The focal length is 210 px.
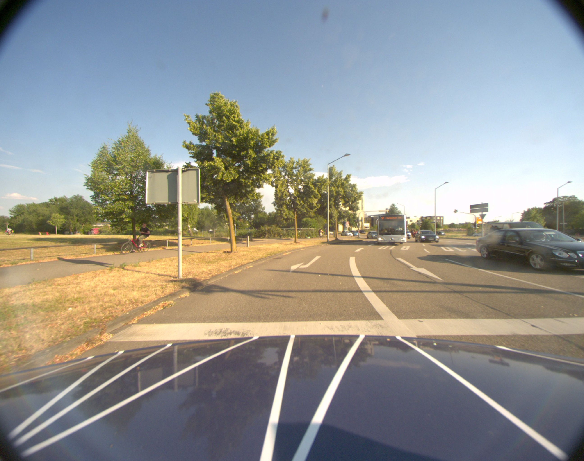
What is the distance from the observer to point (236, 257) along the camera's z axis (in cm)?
1143

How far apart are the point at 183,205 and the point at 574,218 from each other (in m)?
121

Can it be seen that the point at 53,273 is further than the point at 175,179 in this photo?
Yes

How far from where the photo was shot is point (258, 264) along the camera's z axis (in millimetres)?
9695

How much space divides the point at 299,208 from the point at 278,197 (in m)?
2.96

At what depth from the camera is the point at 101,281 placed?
653cm

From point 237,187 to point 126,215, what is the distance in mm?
7360

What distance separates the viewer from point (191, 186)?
6.37 meters

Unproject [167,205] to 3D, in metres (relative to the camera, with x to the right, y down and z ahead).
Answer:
(-3.97, -0.86, 6.46)

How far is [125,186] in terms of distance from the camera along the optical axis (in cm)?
1297

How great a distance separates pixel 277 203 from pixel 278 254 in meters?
10.2

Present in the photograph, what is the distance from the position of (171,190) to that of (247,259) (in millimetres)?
5295

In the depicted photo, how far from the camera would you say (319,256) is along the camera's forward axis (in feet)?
41.6

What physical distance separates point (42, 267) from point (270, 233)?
31.7 meters

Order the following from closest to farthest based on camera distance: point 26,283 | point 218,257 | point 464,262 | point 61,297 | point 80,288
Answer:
point 61,297 < point 80,288 < point 26,283 < point 464,262 < point 218,257

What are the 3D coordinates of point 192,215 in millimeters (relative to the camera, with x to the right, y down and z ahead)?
(-19469, -3349, 39624)

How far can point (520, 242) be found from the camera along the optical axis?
8.06m

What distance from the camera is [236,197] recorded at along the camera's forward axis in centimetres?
1486

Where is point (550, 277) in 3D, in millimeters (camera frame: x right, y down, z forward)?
(8013, 1408, 6393)

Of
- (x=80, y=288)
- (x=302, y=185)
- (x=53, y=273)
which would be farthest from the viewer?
(x=302, y=185)

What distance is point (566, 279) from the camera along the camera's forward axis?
242 inches

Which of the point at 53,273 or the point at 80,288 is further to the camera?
the point at 53,273

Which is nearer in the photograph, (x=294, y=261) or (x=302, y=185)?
(x=294, y=261)
